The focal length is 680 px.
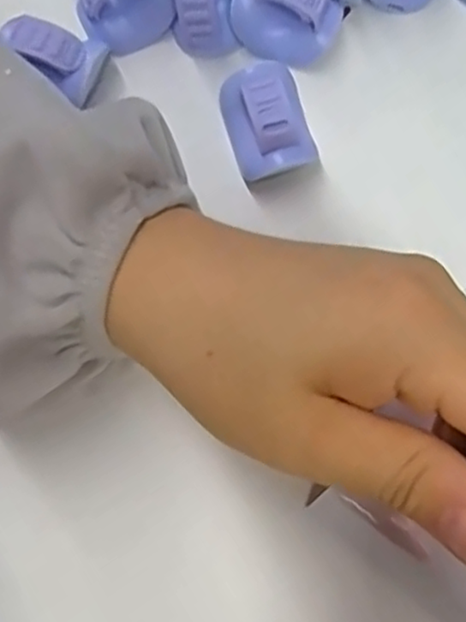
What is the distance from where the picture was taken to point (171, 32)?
0.918 ft

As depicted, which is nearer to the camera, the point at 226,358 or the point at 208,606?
the point at 226,358

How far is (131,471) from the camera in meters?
0.249

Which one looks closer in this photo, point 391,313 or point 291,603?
point 391,313

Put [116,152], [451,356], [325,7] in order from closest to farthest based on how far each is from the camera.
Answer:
[451,356], [116,152], [325,7]

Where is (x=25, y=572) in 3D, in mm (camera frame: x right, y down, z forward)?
(-75, 95, 251)

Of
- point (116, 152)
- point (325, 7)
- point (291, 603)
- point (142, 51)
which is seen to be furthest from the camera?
point (142, 51)

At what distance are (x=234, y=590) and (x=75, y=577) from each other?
0.191ft

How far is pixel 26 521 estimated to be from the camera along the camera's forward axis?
0.824 feet

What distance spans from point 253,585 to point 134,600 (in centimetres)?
4.4

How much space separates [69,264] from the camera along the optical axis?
0.591 ft

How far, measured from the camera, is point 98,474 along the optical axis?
0.249 metres

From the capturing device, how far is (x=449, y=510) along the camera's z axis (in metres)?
0.155

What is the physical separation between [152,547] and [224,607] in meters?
0.033

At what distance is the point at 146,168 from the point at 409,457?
102 mm

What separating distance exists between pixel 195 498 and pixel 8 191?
12.8cm

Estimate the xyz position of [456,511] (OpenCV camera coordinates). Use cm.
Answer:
(5.1, 4.6, 15.4)

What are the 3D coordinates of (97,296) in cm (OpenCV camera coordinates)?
(-3.5, -0.4, 18.2)

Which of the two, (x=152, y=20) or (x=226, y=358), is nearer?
(x=226, y=358)

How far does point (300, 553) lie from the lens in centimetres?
23.5

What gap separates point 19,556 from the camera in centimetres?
25.1

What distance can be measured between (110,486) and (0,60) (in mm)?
149

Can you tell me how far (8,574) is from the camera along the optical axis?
25.1 centimetres
